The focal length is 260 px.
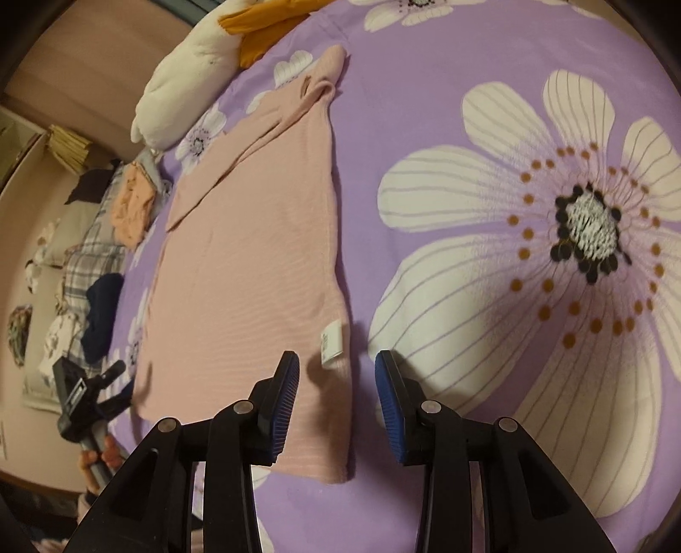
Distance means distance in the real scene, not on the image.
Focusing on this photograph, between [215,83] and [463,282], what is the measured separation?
2.107 ft

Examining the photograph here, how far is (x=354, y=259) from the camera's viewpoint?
0.145 m

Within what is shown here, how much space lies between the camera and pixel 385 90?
182mm

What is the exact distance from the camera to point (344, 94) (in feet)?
0.714

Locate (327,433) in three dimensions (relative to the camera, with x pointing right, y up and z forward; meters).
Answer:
(-0.006, -0.070, 0.118)

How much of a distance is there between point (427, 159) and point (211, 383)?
0.230 m

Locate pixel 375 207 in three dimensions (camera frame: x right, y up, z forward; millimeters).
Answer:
(21, 50, 148)

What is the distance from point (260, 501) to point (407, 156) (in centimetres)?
24.4

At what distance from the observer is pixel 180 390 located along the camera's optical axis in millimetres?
223

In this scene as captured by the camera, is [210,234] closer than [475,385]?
No

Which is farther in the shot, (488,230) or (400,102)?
(400,102)

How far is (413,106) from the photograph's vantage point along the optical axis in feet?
0.514

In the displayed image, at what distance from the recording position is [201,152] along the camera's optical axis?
0.513 metres

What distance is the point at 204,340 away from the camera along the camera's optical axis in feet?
0.709

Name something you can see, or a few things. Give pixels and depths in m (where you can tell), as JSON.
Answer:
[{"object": "white care label", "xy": [332, 345], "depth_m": 0.128}, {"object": "orange cloth", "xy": [272, 25]}, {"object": "white plush pillow", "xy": [187, 81]}]

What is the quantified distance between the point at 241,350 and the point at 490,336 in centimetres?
15.9

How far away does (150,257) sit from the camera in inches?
18.78

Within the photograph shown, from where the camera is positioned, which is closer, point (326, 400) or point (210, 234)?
point (326, 400)
